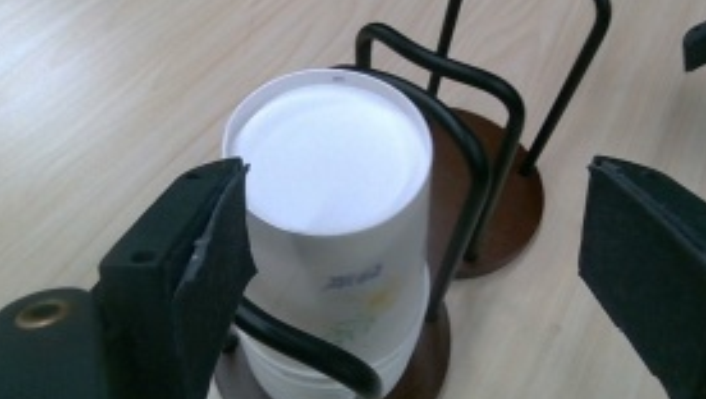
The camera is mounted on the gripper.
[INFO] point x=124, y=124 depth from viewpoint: 0.33 meters.
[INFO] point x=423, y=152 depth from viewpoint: 0.14 meters.
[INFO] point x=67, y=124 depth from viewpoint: 0.33 meters.
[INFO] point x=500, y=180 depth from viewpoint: 0.22 meters.
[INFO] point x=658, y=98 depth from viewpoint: 0.36 meters.
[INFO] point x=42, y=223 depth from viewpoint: 0.29 meters.
